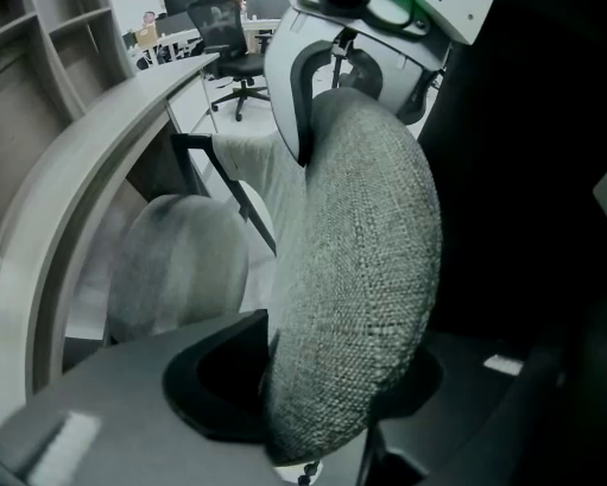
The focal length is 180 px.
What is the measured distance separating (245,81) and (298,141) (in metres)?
1.938

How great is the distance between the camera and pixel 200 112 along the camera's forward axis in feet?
1.509

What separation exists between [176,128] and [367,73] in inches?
20.29

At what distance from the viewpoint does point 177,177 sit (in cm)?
53.5

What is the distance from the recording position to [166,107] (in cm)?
30.8

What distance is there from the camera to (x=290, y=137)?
124 mm

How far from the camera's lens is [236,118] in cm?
135.0

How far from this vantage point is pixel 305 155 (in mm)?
136

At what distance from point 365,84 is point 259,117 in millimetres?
1745

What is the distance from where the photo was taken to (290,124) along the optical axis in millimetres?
116

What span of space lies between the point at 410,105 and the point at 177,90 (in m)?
1.077

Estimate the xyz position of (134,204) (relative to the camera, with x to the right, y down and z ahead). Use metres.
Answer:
(-0.742, -0.153, 0.602)

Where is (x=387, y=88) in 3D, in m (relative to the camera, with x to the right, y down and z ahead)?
(0.058, -0.104, 0.090)

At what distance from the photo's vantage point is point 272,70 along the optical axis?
9.0 cm

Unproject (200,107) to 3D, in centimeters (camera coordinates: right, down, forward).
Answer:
(-34.6, -44.6, 45.1)

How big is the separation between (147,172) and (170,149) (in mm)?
189

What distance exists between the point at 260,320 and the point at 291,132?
0.128 meters

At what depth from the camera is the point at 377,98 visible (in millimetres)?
97
